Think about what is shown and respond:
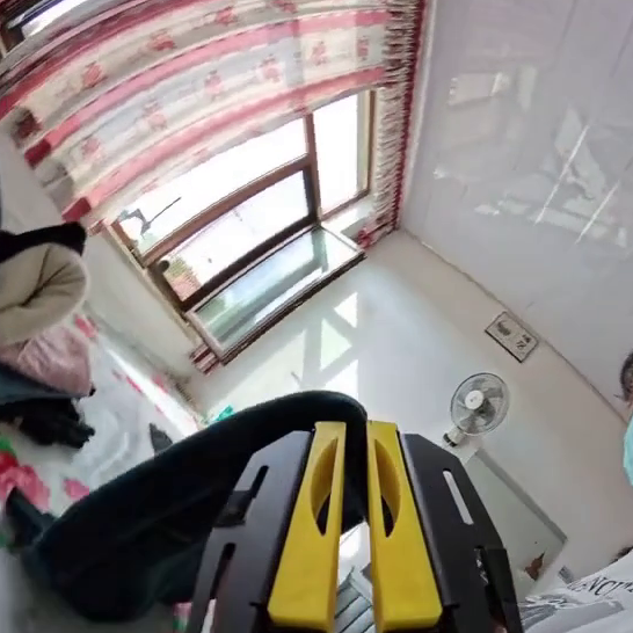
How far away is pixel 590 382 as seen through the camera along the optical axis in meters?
2.172

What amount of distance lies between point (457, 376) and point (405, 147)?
189.9 cm

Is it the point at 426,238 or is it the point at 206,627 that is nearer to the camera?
the point at 206,627

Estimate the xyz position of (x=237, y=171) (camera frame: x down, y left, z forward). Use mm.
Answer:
(-1000, 540, 2151)

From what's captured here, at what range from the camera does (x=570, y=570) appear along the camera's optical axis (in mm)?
1372

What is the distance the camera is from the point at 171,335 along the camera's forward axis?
91.77 inches

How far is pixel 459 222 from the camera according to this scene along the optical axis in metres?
2.592

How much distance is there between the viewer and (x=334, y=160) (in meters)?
2.598

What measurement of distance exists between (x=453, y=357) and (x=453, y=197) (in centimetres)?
131.4

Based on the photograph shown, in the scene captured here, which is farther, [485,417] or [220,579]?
[485,417]

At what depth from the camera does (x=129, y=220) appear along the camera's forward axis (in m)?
1.860

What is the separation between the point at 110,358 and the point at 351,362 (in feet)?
5.461

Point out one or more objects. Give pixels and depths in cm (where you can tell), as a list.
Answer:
- standing fan (478, 406): 196.1 cm
- red-and-white floral curtain (231, 75)

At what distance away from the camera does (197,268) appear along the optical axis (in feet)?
8.008

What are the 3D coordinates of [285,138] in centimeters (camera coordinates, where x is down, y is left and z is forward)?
(-126.3, 23.9, 220.5)

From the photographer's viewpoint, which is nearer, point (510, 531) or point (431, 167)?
point (510, 531)

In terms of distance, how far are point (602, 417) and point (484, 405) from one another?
4.230ft

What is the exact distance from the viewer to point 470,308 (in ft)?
8.636
